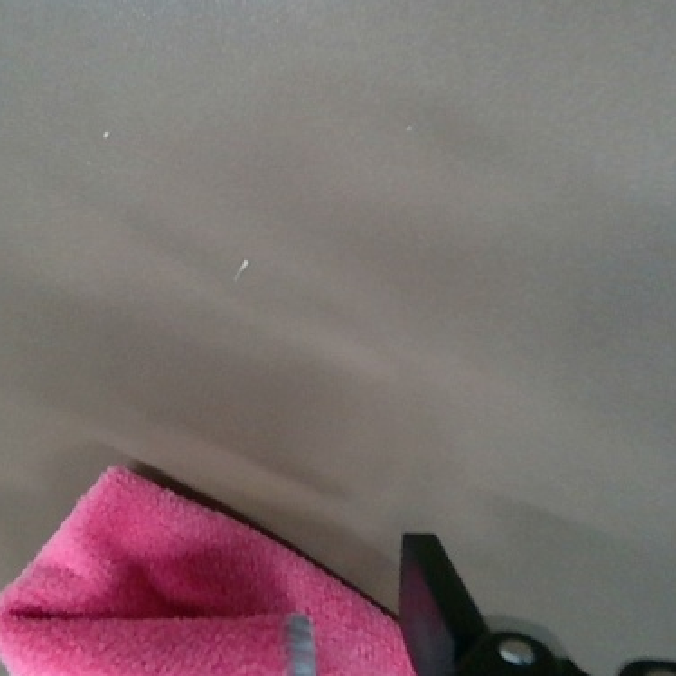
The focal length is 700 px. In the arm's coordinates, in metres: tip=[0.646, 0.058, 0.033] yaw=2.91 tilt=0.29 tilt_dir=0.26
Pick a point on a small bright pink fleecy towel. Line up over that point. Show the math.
Small bright pink fleecy towel: pixel (250, 640)
Spot straight below the gripper: (241, 473)
Gap right in the picture ~ 0.012 m
Gap up in the picture ~ -0.018 m
Picture right, in the arm's axes = (cos(yaw), sin(yaw)) = (cos(2.91), sin(2.91)) = (-0.973, 0.230)
Picture up, in the arm's axes = (-sin(yaw), cos(yaw)) = (-0.230, -0.973)
Move = gap right * picture right + gap up * picture up = 0.012 * (-0.973, 0.230) + (-0.018) * (-0.230, -0.973) = (-0.008, 0.020) m
New position = tip + move = (0.646, 0.058) + (-0.008, 0.020) = (0.638, 0.078) m
Length of the move = sqrt((-0.008)**2 + 0.020**2) = 0.022 m
Lined up to begin with (within 0.02 m)? 0.022 >= 0.02, so no
